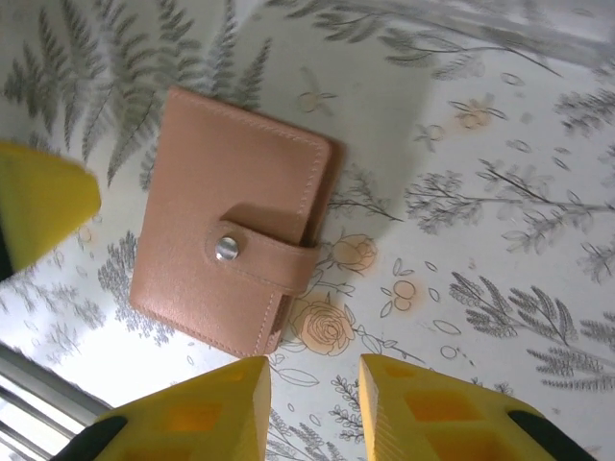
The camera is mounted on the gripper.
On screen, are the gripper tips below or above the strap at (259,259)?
below
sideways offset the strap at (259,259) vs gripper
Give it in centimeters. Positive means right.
-2.1
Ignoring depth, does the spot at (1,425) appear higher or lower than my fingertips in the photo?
lower
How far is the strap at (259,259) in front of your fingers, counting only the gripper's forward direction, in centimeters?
6.1
